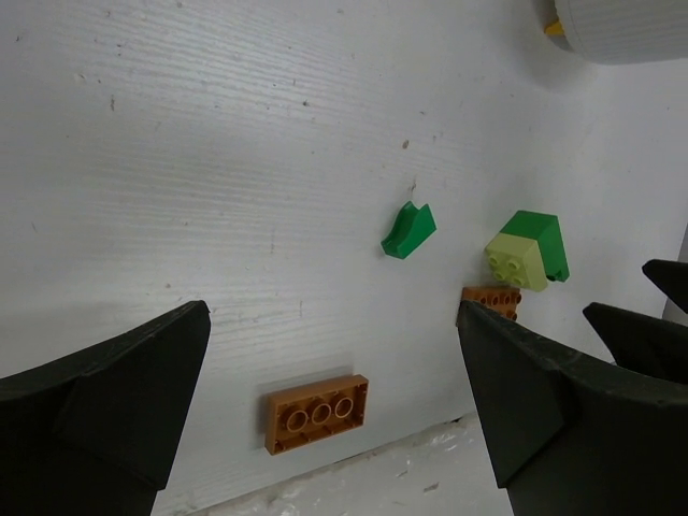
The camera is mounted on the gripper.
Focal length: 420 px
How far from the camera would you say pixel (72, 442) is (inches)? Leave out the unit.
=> 3.1
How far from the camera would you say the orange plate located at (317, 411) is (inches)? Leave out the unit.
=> 9.7
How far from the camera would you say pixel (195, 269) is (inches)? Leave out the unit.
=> 7.5
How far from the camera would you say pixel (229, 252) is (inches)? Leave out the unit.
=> 7.9
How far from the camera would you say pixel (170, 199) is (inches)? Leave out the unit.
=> 7.0
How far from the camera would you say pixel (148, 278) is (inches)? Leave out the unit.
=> 7.1
